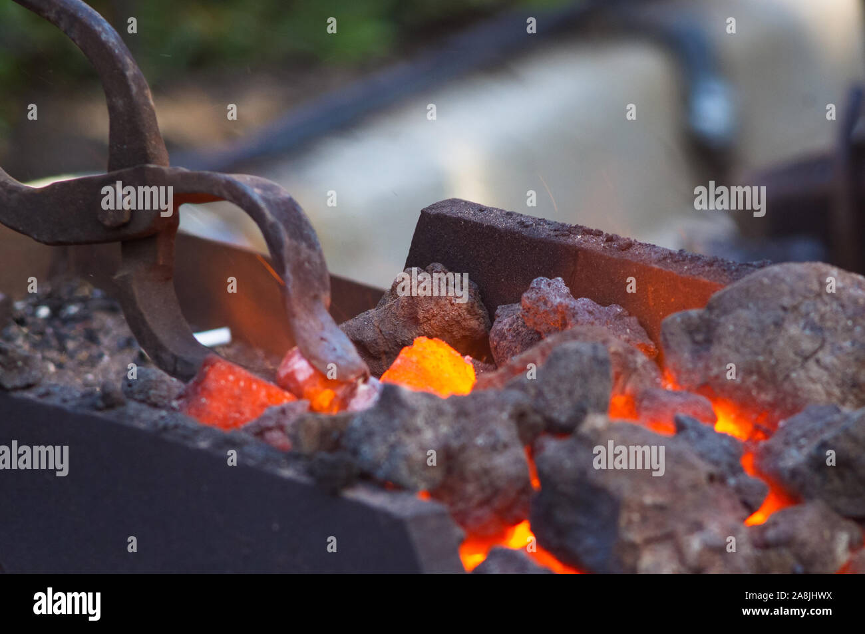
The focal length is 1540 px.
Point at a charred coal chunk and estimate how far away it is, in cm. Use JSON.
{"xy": [636, 506], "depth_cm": 44.6}
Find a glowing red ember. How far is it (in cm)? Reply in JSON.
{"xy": [228, 394], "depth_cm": 52.8}
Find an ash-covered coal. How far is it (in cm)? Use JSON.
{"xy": [452, 451], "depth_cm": 46.4}
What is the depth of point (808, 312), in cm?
50.8
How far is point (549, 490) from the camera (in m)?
0.462
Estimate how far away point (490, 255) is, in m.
0.620
